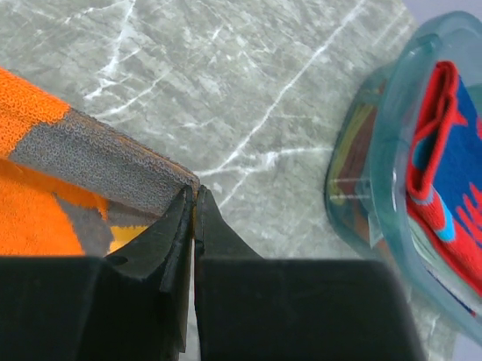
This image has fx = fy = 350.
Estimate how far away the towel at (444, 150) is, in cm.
28.8
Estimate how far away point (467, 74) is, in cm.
33.9
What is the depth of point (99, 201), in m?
0.20
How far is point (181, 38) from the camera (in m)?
0.24
